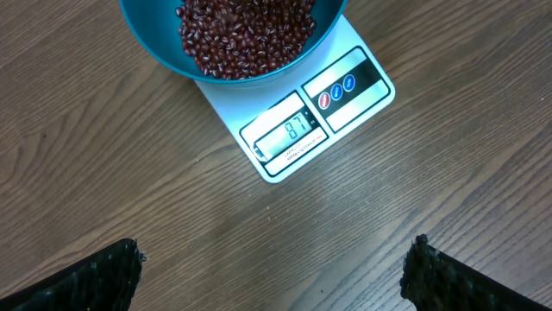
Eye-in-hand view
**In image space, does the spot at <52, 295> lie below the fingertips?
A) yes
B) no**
A

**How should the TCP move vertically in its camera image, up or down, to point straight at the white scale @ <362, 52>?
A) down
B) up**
B

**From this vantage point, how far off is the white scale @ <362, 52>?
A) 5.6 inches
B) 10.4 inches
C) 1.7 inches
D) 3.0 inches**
B

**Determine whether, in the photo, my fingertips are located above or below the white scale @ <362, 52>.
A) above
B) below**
B

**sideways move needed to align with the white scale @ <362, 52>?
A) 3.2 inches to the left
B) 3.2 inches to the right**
B

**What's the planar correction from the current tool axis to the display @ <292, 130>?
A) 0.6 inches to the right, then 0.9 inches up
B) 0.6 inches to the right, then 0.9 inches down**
B

